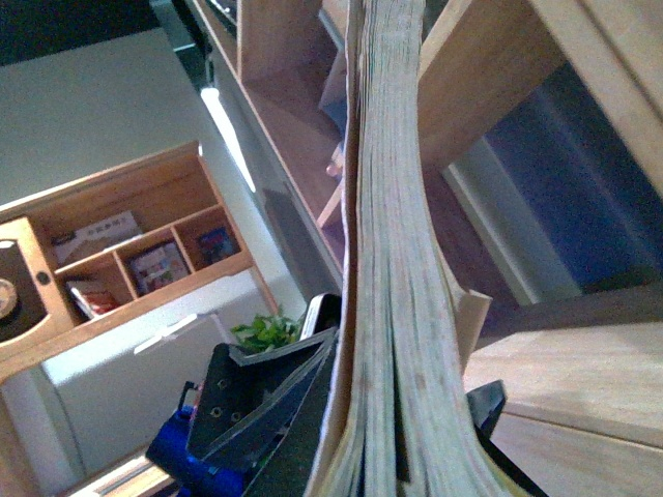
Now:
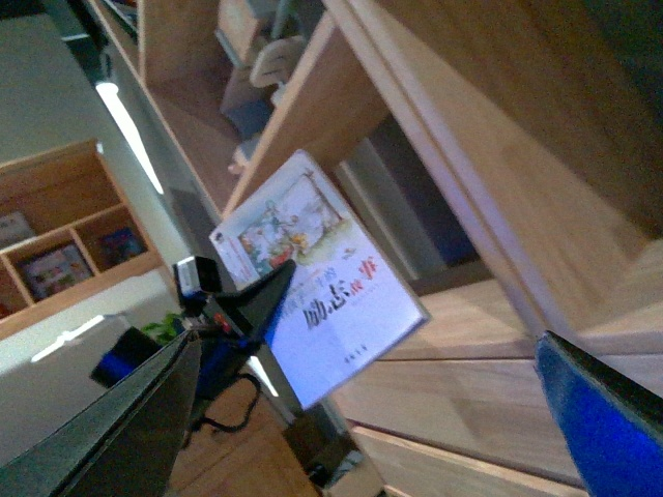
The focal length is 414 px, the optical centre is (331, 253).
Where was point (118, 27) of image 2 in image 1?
[218, 22]
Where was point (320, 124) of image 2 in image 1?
[442, 115]
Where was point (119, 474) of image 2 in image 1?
on the gripper
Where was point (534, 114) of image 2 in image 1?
out of view
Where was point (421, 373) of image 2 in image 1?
[572, 444]
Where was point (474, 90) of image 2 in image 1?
out of view
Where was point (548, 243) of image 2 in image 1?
out of view
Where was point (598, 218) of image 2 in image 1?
out of view
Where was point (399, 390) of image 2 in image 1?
[531, 454]
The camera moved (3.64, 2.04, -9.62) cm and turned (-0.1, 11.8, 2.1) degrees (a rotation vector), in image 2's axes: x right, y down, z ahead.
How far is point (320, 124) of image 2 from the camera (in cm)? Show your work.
Same point in image 1: (442, 115)
Lens distortion: small
With the camera's turn undone = (442, 115) rotated by (0.1, -11.8, -2.1) degrees = (349, 116)
Parallax in x = 349 − 320 = 29 px
Pixels from centre = 349 − 331 = 18 px
Depth = (focal length × move right − pixels from centre × move ahead) / parallax = (414 × 3.64 − 18 × (-9.62)) / 29 = (1506.96 − (-173.16)) / 29 = 1680.12 / 29 = 57.9 cm
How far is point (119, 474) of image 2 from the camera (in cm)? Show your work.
Same point in image 1: it moves with the camera, so can't triangulate
Depth by eye ≈ 6.9 cm
